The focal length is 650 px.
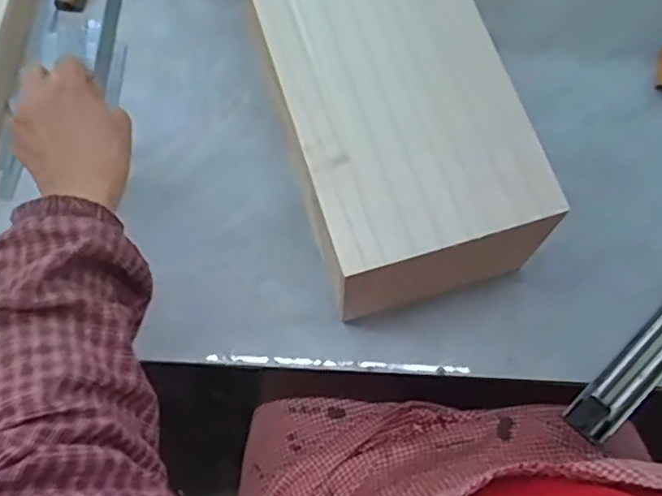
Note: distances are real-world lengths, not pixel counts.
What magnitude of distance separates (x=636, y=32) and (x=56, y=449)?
0.63 metres

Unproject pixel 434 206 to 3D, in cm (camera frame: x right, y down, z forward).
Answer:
(6.8, -2.7, 42.4)

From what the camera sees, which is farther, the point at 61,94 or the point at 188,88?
the point at 188,88

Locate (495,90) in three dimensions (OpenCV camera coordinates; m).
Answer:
(0.115, -0.110, 0.449)

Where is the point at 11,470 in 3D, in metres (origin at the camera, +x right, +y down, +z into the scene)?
(-0.134, 0.093, 0.278)

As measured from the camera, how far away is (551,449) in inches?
20.60

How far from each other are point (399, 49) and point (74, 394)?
30.7cm

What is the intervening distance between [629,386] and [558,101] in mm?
277

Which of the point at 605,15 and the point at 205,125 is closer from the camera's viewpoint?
the point at 205,125

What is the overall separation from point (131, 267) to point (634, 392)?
32.9 centimetres

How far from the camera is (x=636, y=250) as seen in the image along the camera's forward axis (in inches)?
21.17

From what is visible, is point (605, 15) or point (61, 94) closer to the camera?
point (61, 94)

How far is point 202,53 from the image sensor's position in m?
0.60

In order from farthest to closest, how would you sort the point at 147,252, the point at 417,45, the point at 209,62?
1. the point at 209,62
2. the point at 147,252
3. the point at 417,45

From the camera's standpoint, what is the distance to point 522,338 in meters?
0.52

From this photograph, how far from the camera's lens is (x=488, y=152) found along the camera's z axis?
16.99 inches

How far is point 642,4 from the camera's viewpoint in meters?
0.64

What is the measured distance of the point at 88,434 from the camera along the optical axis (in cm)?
31.4

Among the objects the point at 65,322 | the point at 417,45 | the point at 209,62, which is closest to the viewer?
the point at 65,322

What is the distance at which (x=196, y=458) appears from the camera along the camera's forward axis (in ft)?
3.50

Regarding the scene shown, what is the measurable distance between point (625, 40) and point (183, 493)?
3.125 feet

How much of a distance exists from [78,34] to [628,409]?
55.2 centimetres

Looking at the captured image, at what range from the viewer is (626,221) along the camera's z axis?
1.772ft
